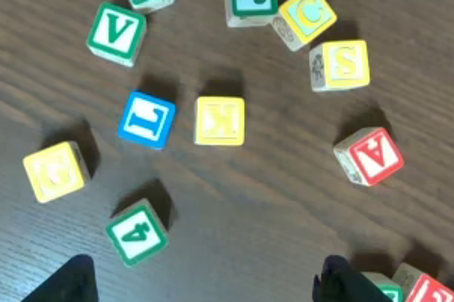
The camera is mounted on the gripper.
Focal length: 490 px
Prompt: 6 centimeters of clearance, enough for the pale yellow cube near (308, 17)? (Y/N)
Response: Y

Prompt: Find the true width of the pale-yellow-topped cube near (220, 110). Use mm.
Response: About 30 millimeters.

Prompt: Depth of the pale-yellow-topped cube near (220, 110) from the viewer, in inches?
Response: It's about 12 inches away.

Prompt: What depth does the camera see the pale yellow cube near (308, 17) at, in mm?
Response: Close to 321 millimeters.

